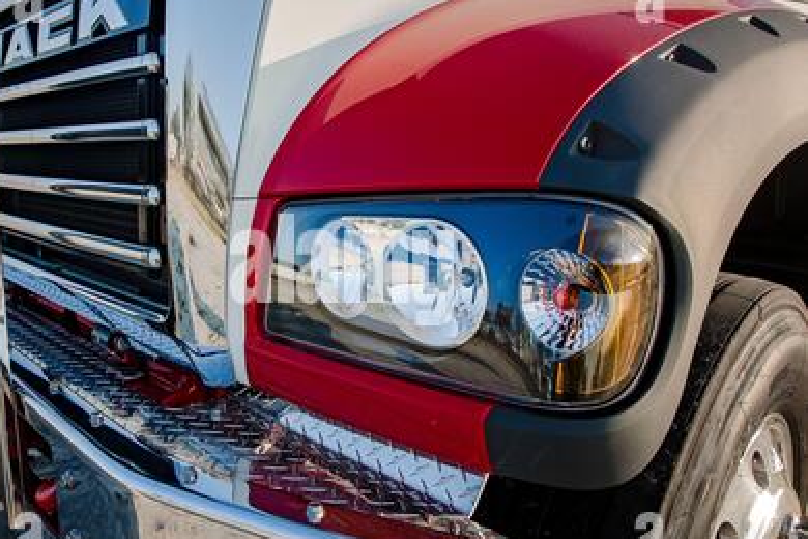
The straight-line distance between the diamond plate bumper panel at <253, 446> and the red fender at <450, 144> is 0.64 m.
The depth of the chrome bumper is 2.05 m.
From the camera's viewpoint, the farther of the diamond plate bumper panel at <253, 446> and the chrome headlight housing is the diamond plate bumper panel.
